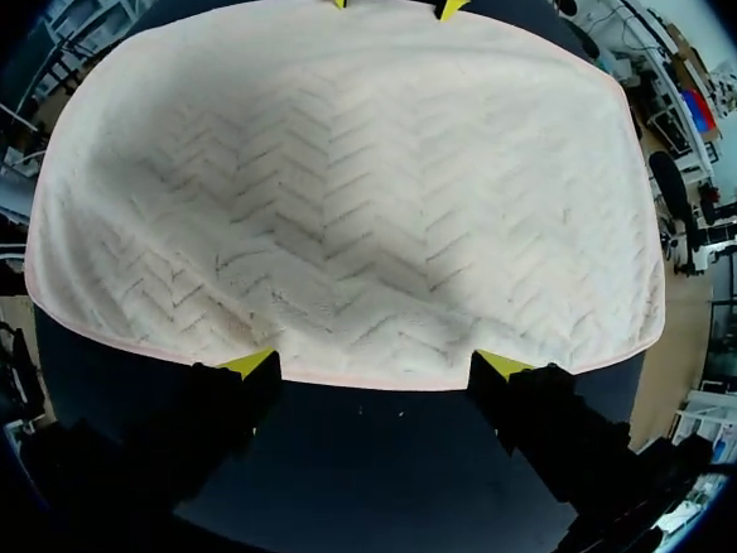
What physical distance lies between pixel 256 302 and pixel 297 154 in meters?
0.08

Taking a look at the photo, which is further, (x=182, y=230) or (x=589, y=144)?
(x=589, y=144)

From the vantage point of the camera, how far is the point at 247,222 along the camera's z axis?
127 mm

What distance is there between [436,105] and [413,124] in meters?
0.02

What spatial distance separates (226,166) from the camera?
12.9cm

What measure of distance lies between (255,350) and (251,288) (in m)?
0.03

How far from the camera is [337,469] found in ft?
0.42

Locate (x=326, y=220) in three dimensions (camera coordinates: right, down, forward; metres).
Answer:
(-0.021, -0.028, 0.130)

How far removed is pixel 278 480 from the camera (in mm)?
124

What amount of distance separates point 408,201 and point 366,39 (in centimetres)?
13.8

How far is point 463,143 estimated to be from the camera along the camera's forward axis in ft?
0.46

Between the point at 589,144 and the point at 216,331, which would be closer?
the point at 216,331

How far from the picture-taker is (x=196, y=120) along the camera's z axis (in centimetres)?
13.0

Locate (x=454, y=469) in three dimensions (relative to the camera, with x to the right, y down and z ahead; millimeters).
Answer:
(54, 125, 132)

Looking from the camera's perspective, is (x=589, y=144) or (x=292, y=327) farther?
(x=589, y=144)

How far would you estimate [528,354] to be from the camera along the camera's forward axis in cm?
13.1

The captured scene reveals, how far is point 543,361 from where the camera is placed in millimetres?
131

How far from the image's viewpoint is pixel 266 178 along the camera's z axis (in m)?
0.13

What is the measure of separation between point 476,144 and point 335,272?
0.11m

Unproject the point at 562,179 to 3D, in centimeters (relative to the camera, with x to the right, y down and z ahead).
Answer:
(13.8, -6.8, 14.3)

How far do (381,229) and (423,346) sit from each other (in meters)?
0.06
